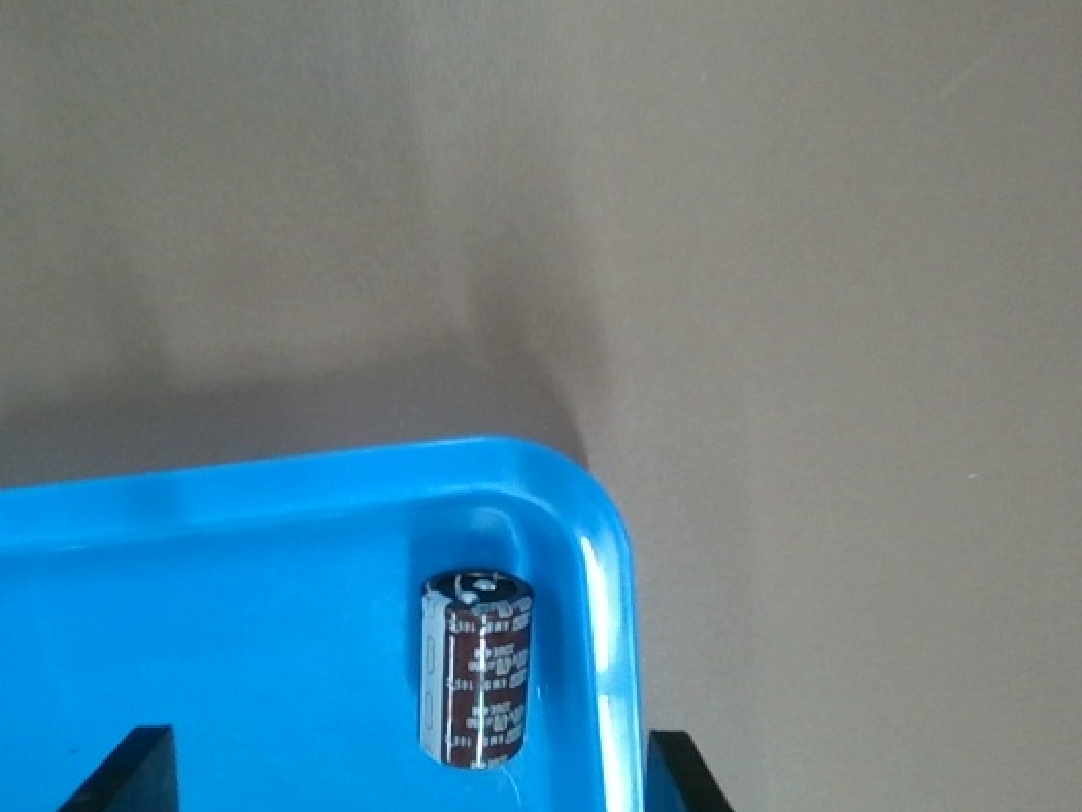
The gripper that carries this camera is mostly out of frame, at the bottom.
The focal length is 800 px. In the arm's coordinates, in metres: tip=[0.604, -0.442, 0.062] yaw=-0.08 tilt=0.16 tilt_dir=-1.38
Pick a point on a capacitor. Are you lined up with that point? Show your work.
Capacitor: pixel (477, 609)
Where the gripper would land: (415, 664)
Gap right in the picture ≈ 0.017 m
Gap up in the picture ≈ 0.018 m
Picture right, in the arm's axes = (cos(yaw), sin(yaw)) = (cos(-0.08), sin(-0.08)) = (0.997, -0.080)
Picture up, in the arm's axes = (-sin(yaw), cos(yaw)) = (0.080, 0.997)
Move = gap right × picture right + gap up × picture up = 0.017 × (0.997, -0.080) + 0.018 × (0.080, 0.997) = (0.018, 0.017) m
New position = tip + move = (0.604, -0.442) + (0.018, 0.017) = (0.622, -0.425) m
Distance to move = √(0.018² + 0.017²) = 0.025 m
Lined up (within 0.02 m)? 0.025 ≥ 0.02, so no
